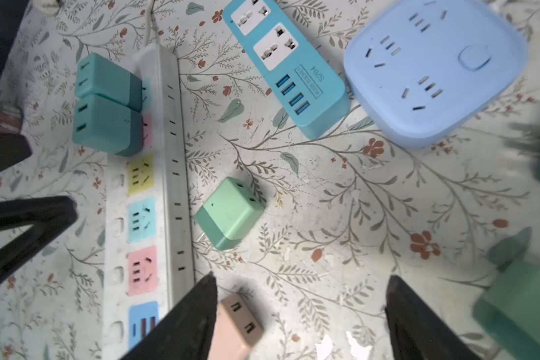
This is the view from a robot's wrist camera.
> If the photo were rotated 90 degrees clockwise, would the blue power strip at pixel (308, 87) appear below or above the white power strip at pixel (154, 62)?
below
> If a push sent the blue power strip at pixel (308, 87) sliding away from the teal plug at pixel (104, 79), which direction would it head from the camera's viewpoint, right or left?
right
